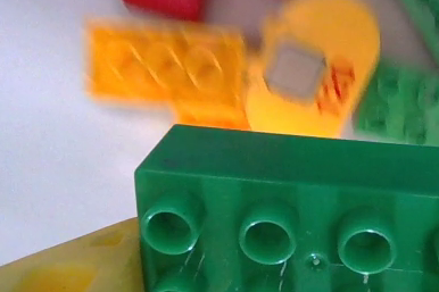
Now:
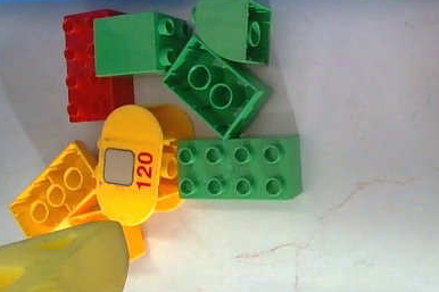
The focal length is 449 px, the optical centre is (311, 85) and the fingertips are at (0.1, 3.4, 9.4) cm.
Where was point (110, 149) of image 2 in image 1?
[290, 45]
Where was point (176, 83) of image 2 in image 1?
out of view
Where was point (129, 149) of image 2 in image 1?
[320, 55]
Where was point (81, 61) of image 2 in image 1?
out of view
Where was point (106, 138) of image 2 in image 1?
[288, 27]
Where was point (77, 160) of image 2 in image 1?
[220, 43]
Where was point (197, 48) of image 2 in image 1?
out of view
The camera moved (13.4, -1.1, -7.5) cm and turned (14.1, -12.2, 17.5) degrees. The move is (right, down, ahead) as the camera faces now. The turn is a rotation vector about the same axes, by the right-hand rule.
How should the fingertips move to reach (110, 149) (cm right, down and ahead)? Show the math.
In image 1: (290, 45)
Lens distortion: small
Without the rotation = (290, 45) rotated by (-14.1, 12.2, -17.5) degrees = (391, 149)
Parallax in x = 391 - 110 = 281 px
Pixels from centre = 391 - 311 = 80 px
Depth = (focal length * move right - pixels from centre * move ahead) / parallax = (449 * 13.4 - 80 * (-7.5)) / 281 = (6016.6 - (-600)) / 281 = 6616.6 / 281 = 23.5 cm
Right of the camera = (x - centre x) * depth / focal length = (110 - 311) * 23.5 / 449 = -10.5 cm
Down from the camera = (y - centre y) * depth / focal length = (149 - 85) * 23.5 / 449 = 3.3 cm
From the fingertips = (right, down, depth) - fingertips = (-10.5, 3.3, 23.5) - (0.1, 3.4, 9.4) = (-10.6, -0.1, 14.1) cm
Between the fingers? no
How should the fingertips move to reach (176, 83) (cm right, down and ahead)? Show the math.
In image 1: out of view, so can't triangulate
Depth: about 23.8 cm
Right of the camera = (x - centre x) * depth / focal length = (176 - 311) * 23.8 / 449 = -7.2 cm
Down from the camera = (y - centre y) * depth / focal length = (83 - 85) * 23.8 / 449 = -0.1 cm
From the fingertips = (right, down, depth) - fingertips = (-7.2, -0.1, 23.8) - (0.1, 3.4, 9.4) = (-7.3, -3.5, 14.4) cm
Between the fingers? no
